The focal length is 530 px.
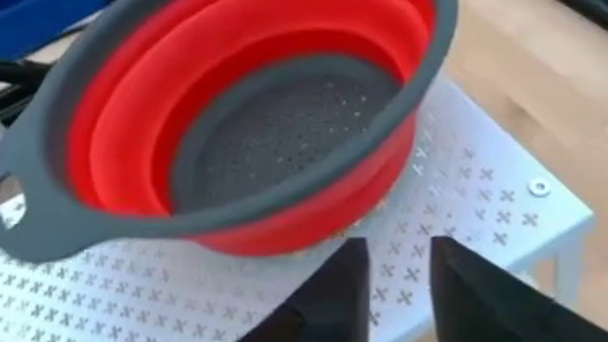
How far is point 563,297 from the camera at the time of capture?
0.27 m

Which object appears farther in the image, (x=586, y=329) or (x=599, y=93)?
(x=599, y=93)

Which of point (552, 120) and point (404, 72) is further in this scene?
point (552, 120)

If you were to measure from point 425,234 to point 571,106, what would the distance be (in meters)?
0.26

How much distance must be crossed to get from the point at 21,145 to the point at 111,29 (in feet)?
0.28

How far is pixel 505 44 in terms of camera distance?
483 millimetres

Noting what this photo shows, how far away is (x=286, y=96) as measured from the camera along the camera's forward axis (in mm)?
320

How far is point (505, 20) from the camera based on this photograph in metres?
0.50

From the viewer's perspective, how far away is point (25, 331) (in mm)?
283

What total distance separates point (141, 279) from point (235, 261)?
5.3 cm

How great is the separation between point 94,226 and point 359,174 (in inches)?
3.79

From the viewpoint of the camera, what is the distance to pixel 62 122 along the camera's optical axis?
0.26 metres

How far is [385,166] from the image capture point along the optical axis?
0.23m

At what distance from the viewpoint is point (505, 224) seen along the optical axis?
224mm

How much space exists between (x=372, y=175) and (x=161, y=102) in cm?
14.6

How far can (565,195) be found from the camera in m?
0.22

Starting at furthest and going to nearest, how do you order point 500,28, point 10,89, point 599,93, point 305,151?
point 10,89, point 500,28, point 599,93, point 305,151

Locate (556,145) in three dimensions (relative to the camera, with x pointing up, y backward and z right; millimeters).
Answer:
(20, -396, 200)

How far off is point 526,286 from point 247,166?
23.4cm

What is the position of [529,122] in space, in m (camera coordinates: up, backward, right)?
(0.040, -0.419, 0.188)

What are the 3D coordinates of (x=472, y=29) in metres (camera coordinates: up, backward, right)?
(0.141, -0.509, 0.169)

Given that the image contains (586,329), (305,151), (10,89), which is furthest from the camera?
(10,89)

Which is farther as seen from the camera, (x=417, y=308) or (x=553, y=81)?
(x=553, y=81)
